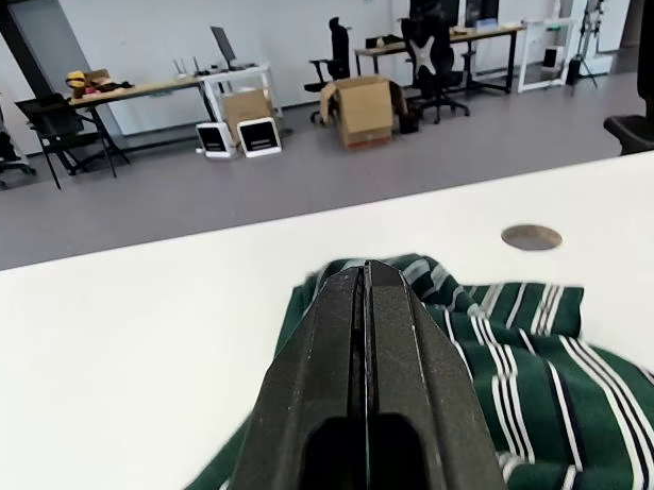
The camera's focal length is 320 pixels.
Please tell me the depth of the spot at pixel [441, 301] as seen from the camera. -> Roughly 9.4 inches.
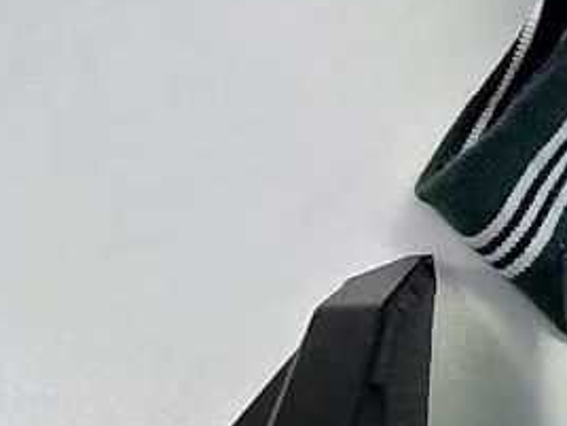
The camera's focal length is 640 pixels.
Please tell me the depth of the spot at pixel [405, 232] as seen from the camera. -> Roughly 4.6 inches.
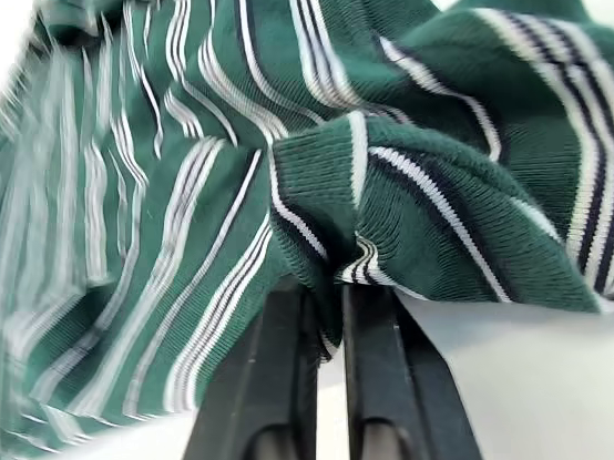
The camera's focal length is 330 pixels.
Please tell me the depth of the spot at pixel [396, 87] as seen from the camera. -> Roughly 3.6 inches.
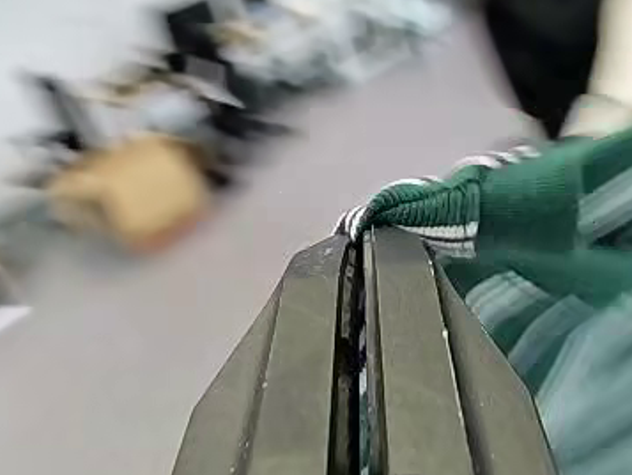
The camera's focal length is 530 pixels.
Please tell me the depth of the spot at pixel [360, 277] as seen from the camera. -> Roughly 3.2 inches.
